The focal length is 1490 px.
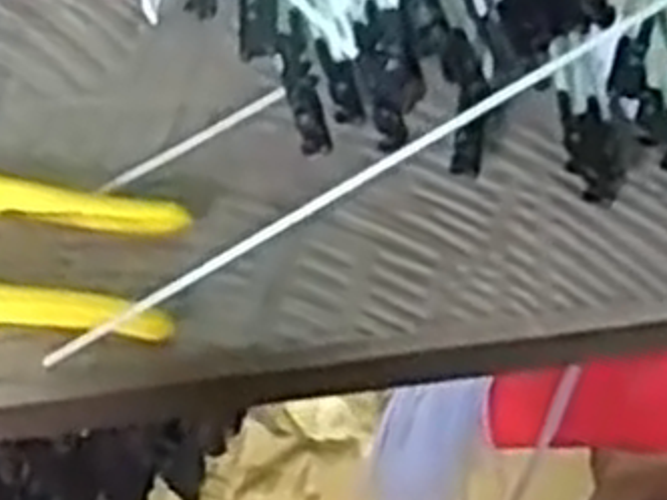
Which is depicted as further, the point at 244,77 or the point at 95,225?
the point at 244,77

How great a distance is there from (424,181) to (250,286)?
69 mm

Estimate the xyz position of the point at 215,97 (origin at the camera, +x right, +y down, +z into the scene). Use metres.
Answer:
(-0.039, -0.050, 0.488)

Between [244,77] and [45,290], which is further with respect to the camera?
[244,77]

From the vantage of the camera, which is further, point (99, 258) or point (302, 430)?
point (302, 430)

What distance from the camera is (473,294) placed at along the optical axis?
46.1 cm

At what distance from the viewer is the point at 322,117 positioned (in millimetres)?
459

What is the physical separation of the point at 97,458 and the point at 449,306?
53.7cm

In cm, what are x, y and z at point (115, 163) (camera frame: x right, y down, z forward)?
(-6.9, -2.7, 47.0)

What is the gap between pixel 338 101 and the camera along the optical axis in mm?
461

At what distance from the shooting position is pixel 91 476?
96.8 cm

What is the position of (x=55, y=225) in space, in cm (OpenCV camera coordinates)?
(-8.5, -0.7, 45.0)

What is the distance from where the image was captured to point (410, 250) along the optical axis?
1.533ft

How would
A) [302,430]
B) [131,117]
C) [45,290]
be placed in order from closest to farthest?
1. [45,290]
2. [131,117]
3. [302,430]

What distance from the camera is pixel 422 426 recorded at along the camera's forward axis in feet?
3.000

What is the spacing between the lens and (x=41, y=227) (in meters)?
0.450

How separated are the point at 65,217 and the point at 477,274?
0.418 ft

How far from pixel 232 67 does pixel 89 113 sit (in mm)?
50

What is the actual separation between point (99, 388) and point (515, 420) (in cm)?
55.4

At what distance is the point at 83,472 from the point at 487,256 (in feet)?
1.823

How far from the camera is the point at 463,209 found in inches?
18.77

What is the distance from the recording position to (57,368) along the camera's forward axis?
428 millimetres

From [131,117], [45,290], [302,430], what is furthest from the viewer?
[302,430]
